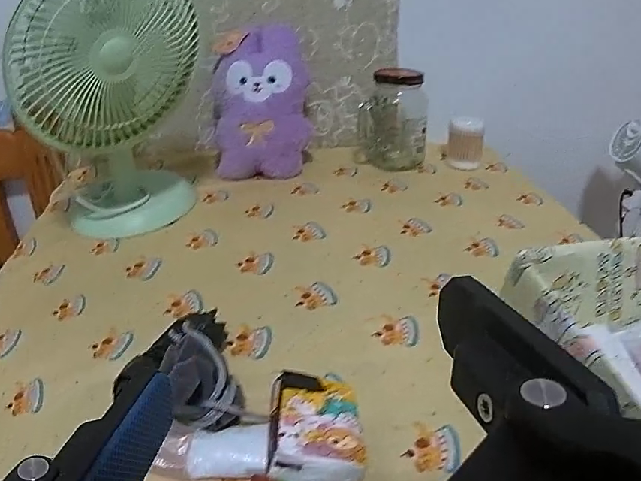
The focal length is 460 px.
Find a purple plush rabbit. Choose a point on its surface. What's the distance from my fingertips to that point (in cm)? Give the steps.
Where the fingertips would meet: at (345, 366), depth: about 13.1 cm
Purple plush rabbit: at (263, 104), depth: about 59.4 cm
Forward = object depth - fingertip depth = 59.4 - 13.1 = 46.3 cm
Right of the fingertips: about -11.0 cm
Down from the fingertips: about -22.4 cm
Straight-line distance = sqrt(forward^2 + right^2 + down^2) = sqrt(46.3^2 + (-11.0)^2 + (-22.4)^2) = 52.6 cm
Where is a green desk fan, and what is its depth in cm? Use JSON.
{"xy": [106, 81], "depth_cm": 37.2}
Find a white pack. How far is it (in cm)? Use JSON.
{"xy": [230, 453], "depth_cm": 24.6}
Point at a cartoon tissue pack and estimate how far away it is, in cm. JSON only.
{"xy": [320, 434], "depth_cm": 23.6}
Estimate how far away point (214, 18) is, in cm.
61.1
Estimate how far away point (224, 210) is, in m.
0.549
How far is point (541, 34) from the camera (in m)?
0.706
